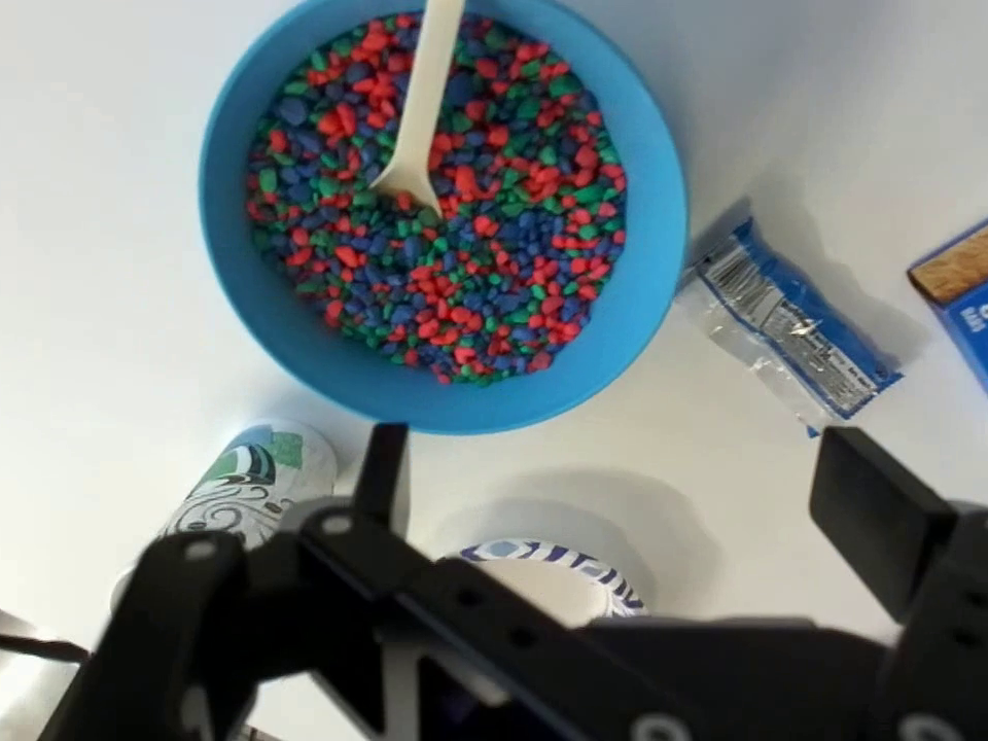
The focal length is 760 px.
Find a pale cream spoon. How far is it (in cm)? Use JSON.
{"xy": [427, 99], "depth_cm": 25.1}
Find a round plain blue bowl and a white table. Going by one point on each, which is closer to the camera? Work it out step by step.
Round plain blue bowl: pixel (655, 226), depth ≈ 27.9 cm
White table: pixel (72, 269), depth ≈ 37.0 cm
Depths: 27.9 < 37.0
Answer: round plain blue bowl
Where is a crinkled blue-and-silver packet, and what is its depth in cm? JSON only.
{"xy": [791, 320], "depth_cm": 32.8}
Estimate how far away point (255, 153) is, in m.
0.281
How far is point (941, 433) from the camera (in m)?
0.375
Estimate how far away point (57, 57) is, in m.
0.316
